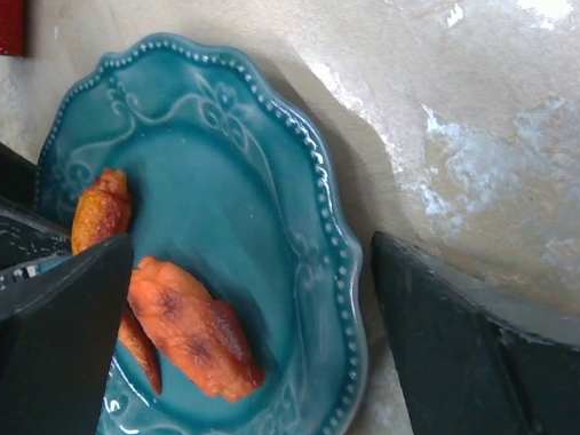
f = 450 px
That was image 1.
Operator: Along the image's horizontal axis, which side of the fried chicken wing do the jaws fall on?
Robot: Right.
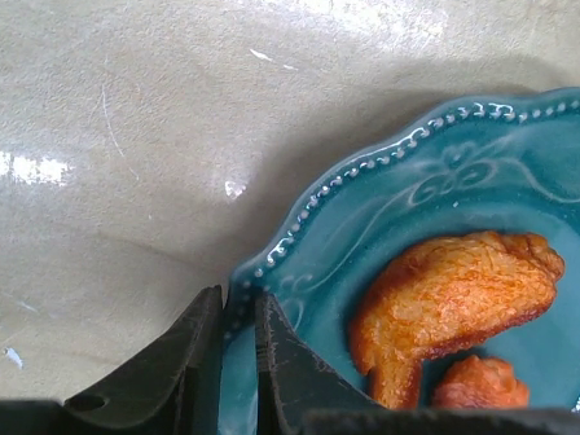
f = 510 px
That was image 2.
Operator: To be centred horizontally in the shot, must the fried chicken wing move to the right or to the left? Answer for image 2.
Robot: Left.
